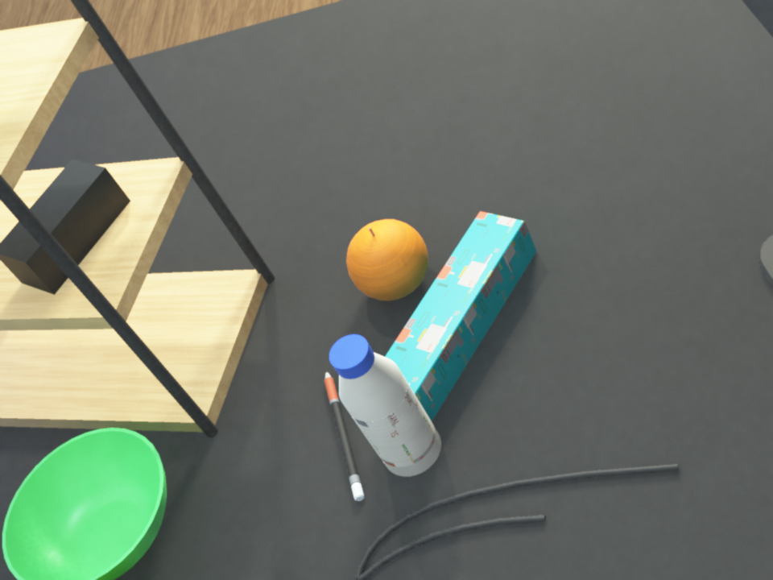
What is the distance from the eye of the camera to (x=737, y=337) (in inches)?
35.23

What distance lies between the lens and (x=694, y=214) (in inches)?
38.74

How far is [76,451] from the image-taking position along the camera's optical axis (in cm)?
101.2

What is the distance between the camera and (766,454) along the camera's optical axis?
0.83 meters

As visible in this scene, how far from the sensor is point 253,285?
1.10m

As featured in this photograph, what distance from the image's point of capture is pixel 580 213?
40.57 inches

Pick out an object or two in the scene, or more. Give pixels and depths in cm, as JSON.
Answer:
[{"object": "pen", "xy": [344, 438], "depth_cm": 95.9}, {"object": "bottle", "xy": [384, 407], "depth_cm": 85.5}]

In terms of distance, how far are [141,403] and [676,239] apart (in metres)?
0.49

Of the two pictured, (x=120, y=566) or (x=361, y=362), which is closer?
(x=361, y=362)

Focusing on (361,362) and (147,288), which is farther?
(147,288)

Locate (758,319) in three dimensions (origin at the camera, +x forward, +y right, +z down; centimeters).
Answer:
(89.8, 28.3, 2.2)

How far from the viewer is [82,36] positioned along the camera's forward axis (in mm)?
881

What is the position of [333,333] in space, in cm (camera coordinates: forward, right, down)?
(104.6, -4.7, 3.9)

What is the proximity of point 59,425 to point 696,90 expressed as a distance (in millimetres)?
660

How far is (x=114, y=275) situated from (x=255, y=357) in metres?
0.18

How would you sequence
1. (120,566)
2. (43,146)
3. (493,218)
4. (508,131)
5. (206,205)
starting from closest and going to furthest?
(120,566) < (493,218) < (508,131) < (206,205) < (43,146)

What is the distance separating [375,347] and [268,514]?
0.17m

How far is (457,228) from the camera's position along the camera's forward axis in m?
1.07
